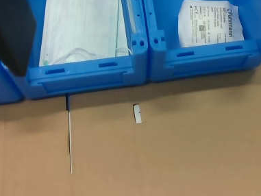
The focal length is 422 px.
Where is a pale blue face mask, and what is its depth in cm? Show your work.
Pixel: (81, 6)
Edge pixels: (45, 6), (121, 1)
Span in the image = sqrt((121 - 45)^2 + (6 - 1)^2) = 76 px
Actual span ≈ 10.0 cm
Depth = focal length * actual span / span in the image = 422 * 10.0 / 76 = 55.5 cm
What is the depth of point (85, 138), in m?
0.496
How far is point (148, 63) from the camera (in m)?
0.487
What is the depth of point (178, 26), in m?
0.550
